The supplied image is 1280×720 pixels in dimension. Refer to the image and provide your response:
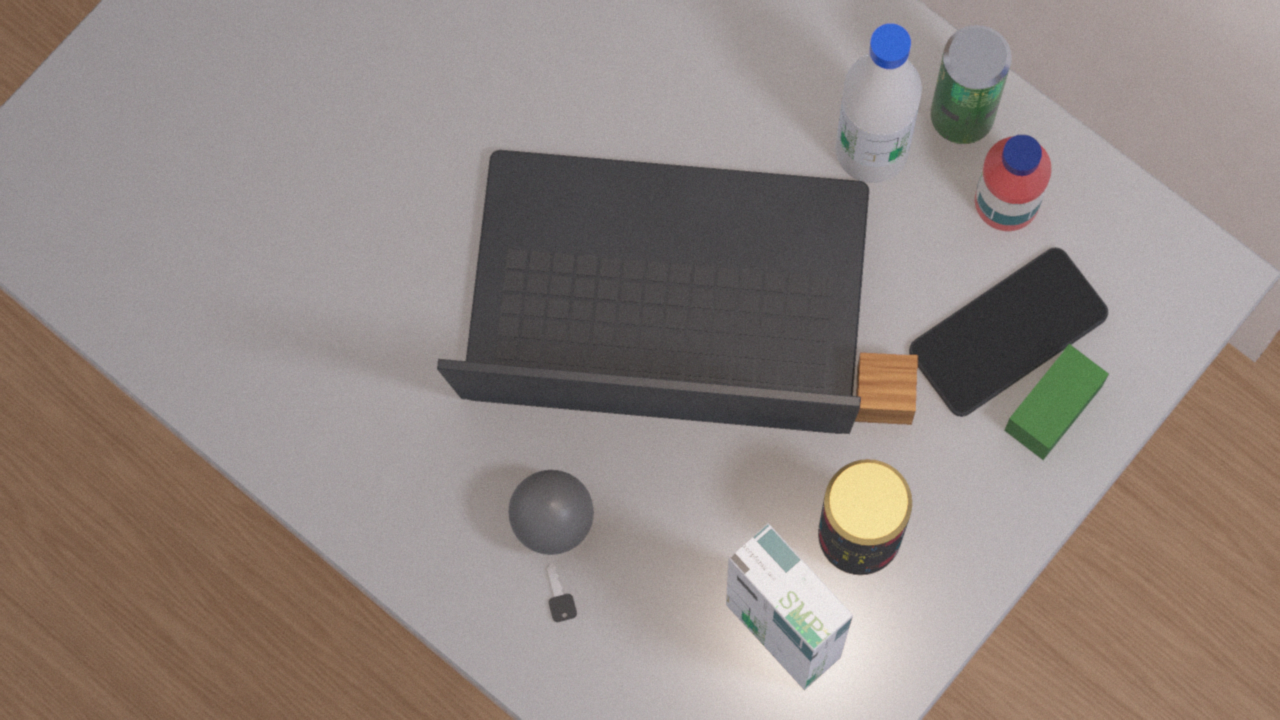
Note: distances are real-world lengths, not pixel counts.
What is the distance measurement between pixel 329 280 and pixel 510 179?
168mm

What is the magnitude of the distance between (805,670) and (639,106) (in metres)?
0.505

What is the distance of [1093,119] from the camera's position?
9.329 feet

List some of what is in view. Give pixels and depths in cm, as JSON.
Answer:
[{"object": "laptop", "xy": [666, 292], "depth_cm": 231.6}, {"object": "phone", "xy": [1008, 331], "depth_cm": 230.6}]

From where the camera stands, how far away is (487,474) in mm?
2291

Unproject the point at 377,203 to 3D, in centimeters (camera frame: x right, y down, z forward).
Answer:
(-21.4, -12.8, 235.4)

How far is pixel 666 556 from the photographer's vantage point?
2270 mm

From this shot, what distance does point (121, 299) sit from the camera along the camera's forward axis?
7.663ft

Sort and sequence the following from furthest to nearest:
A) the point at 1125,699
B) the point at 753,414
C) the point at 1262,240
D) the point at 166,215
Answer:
the point at 1125,699 → the point at 1262,240 → the point at 166,215 → the point at 753,414

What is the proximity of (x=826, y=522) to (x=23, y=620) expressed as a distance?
45.90 inches

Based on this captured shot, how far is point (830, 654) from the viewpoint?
2.167 m

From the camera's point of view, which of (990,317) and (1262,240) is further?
(1262,240)

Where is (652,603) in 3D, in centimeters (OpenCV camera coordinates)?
(1.0, 19.1, 226.0)

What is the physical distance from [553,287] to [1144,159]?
0.779m

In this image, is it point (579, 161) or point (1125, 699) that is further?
point (1125, 699)

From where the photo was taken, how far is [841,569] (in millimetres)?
2255

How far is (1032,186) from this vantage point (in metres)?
2.254

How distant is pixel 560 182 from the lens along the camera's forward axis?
7.688ft
